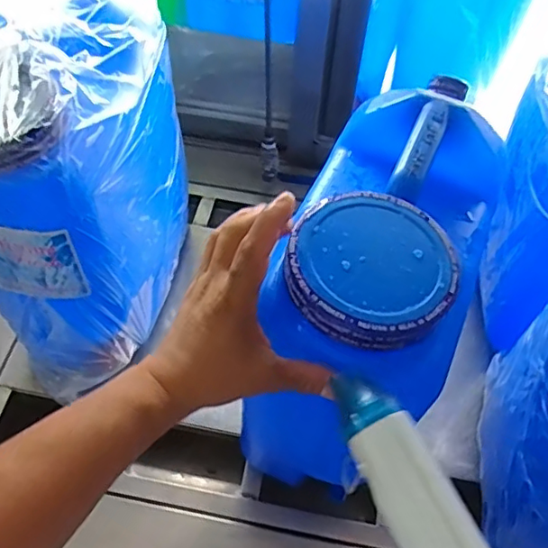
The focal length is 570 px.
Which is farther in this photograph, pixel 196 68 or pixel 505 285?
pixel 196 68

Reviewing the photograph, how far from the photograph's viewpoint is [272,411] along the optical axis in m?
0.67

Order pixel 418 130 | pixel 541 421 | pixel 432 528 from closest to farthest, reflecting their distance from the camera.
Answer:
pixel 432 528
pixel 418 130
pixel 541 421

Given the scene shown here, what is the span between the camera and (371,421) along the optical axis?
1.085ft

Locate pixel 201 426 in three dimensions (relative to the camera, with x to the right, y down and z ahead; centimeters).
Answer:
(-9.6, 20.3, 75.0)

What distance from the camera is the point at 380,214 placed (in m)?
0.41

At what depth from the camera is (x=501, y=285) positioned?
2.470ft

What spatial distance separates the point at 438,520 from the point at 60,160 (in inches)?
15.39

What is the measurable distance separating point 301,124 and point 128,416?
0.67 m

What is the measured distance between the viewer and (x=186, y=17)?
952 millimetres

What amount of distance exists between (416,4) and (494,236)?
387mm

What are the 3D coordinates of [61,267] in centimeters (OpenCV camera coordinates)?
(-20.6, -0.7, 54.7)

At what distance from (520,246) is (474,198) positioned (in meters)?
0.21

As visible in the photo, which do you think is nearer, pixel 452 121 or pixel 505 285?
pixel 452 121

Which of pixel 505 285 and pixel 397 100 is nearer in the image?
pixel 397 100

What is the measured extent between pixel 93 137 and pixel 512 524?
55.1 centimetres

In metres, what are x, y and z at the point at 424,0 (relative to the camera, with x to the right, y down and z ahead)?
(0.228, -0.416, 0.860)

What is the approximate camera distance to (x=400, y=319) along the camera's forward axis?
0.36 meters

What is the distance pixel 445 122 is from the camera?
1.572 ft

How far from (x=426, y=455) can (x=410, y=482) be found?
0.02 meters

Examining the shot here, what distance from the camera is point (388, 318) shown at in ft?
1.19

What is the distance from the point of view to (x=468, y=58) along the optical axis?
88.4 centimetres

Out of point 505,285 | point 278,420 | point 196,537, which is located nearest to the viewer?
point 278,420
